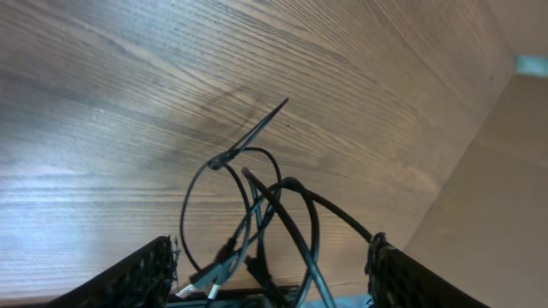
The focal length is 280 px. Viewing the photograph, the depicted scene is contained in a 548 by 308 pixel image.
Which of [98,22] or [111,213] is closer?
[98,22]

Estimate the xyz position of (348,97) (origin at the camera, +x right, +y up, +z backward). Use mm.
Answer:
(133, 102, -501)

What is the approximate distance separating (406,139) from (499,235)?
390 mm

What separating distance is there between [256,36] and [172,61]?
0.115 metres

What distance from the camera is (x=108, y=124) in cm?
32.6

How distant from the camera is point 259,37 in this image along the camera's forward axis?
14.71 inches

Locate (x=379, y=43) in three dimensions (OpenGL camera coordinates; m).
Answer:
(0.183, 0.195, -0.484)

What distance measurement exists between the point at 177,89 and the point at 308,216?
368mm

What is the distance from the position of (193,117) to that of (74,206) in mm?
184

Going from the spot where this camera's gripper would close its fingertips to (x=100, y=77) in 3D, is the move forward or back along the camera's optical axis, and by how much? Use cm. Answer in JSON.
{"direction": "forward", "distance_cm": 20.8}

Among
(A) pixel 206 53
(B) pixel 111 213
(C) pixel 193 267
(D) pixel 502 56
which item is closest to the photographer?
(A) pixel 206 53

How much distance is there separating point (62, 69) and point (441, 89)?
69.5 centimetres

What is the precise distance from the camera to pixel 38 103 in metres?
0.286

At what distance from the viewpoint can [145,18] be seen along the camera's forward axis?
302mm

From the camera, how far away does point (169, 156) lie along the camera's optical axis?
1.249 feet

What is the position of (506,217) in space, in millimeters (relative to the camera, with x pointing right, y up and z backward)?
(607, -166, -722)

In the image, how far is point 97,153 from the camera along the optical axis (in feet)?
1.094

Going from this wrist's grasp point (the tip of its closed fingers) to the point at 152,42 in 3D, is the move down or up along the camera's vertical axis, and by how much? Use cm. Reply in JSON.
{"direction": "up", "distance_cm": 16.1}

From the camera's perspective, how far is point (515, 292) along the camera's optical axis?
0.678 meters

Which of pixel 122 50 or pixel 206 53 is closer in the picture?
pixel 122 50

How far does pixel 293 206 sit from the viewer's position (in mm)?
545

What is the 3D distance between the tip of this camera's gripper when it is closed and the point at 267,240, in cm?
47.5

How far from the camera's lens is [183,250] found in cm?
45.7

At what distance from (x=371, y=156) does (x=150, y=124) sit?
0.447 meters

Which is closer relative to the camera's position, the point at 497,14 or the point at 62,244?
the point at 62,244

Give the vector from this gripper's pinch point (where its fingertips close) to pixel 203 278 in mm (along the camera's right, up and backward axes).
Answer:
(-52, -58, -110)

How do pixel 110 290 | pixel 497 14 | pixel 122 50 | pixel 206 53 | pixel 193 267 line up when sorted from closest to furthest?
pixel 110 290 → pixel 122 50 → pixel 206 53 → pixel 193 267 → pixel 497 14
